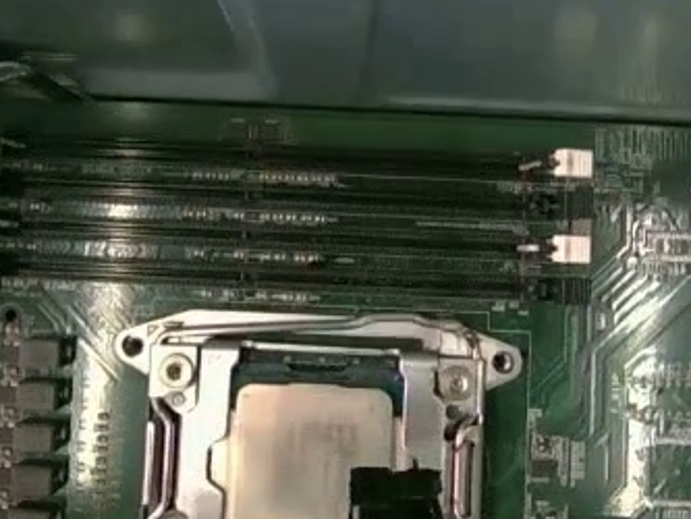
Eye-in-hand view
The range from the camera to the surface at (115, 441) is 21 centimetres.
The direct distance between the surface at (459, 84) and the surface at (115, 441) works out to 12 centimetres.
Relative to the camera, the surface at (517, 395) sits at a depth of 21 centimetres.
The camera sees the surface at (94, 391) at a depth of 21 centimetres.
